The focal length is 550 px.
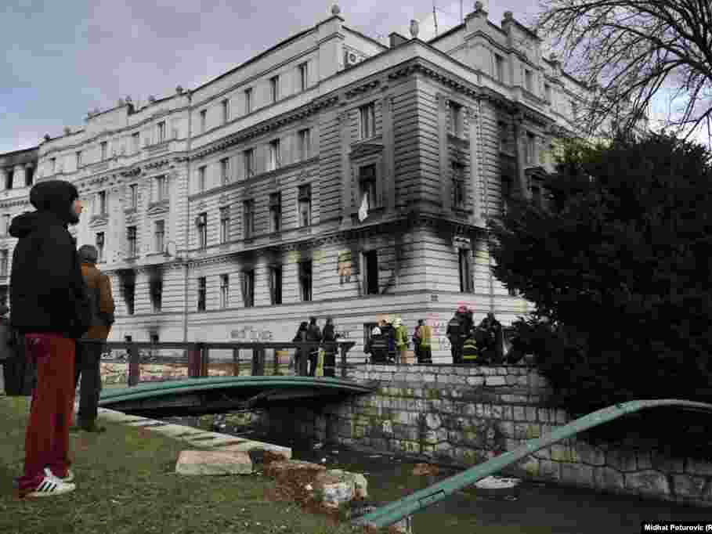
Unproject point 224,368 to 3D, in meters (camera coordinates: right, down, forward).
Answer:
(-3.41, 2.62, 14.09)

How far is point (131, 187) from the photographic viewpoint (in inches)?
1526

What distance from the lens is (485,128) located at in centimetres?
2883

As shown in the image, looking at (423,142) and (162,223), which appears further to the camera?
(162,223)

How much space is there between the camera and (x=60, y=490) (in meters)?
3.64

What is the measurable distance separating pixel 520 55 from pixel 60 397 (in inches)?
1209

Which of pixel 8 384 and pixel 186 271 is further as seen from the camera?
pixel 186 271

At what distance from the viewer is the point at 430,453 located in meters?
14.8

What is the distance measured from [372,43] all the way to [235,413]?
70.8ft

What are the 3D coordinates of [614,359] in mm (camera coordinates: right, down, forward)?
(4767, 1713, 10285)

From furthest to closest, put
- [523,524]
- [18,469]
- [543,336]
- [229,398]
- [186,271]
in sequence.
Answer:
[186,271] → [229,398] → [543,336] → [523,524] → [18,469]

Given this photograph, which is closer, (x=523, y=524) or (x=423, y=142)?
(x=523, y=524)

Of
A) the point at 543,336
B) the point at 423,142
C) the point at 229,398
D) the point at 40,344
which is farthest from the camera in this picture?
the point at 423,142

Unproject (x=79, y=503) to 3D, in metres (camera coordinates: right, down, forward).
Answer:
(-1.82, 1.55, 3.55)

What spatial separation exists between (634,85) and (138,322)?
105 ft

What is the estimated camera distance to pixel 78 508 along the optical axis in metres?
3.43

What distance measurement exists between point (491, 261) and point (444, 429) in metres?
15.2

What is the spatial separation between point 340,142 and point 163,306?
54.3 ft

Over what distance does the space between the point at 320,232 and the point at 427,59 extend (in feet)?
31.7

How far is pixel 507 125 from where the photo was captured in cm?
3041

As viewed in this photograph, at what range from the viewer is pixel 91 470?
4.57m

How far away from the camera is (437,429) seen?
48.7 ft

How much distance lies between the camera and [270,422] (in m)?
19.8
